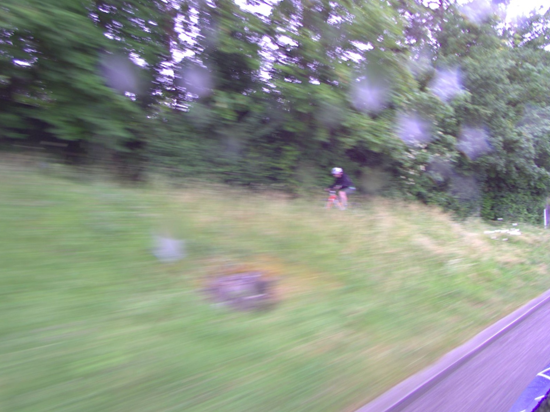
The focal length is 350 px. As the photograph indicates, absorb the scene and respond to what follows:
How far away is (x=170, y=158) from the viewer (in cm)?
964

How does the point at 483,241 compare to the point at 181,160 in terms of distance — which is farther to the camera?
the point at 181,160

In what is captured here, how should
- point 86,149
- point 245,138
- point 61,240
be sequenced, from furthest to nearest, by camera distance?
point 86,149 > point 245,138 > point 61,240

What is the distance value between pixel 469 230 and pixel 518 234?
2.05 meters

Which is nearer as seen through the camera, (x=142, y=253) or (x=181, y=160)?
(x=142, y=253)

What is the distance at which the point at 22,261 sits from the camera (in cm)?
376

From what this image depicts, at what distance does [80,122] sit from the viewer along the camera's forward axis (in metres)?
9.15

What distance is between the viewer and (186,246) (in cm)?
527

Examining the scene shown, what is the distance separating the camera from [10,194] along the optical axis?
4.87 m

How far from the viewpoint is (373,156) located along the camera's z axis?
53.5 ft

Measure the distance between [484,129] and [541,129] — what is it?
113 inches

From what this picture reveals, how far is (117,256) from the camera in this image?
4469mm

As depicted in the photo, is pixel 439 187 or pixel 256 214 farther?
pixel 439 187

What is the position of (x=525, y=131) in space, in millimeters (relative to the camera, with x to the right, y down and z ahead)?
(11394, -3256, 15829)

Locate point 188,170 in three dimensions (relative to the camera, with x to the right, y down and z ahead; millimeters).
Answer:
(-2440, -950, 9685)

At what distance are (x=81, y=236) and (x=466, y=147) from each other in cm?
1516

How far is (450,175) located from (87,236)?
1523 cm

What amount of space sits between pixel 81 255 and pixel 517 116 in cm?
1984

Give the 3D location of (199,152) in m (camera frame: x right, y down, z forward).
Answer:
(-2.19, -1.52, 10.06)

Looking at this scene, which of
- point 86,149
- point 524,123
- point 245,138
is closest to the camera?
point 245,138

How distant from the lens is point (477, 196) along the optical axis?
53.1ft

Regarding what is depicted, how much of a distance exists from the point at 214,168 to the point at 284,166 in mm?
2444

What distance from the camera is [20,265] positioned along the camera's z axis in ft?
12.3
